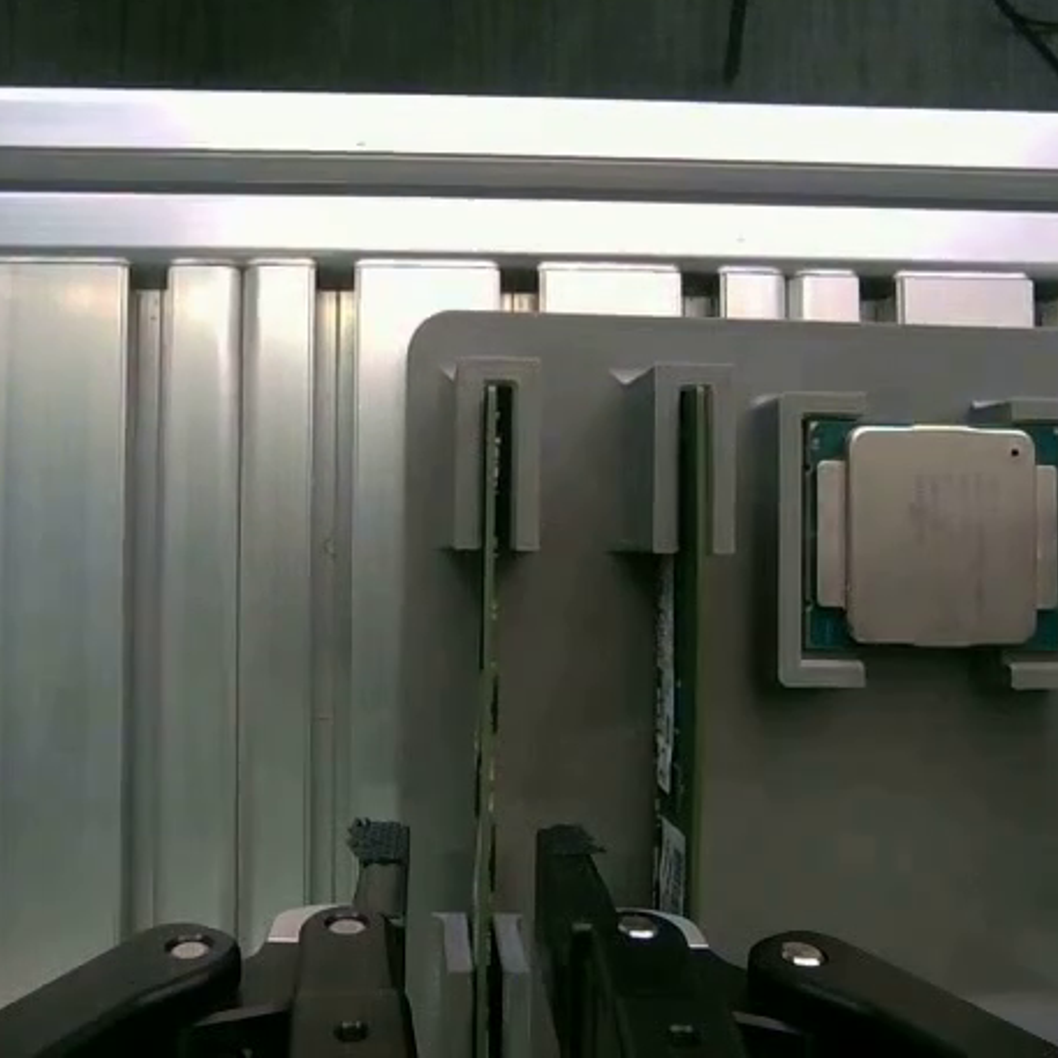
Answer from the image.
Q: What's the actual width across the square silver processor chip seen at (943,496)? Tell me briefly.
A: Looks like 3.8 centimeters.
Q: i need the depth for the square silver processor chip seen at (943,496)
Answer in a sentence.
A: I'd say 17.7 centimeters.
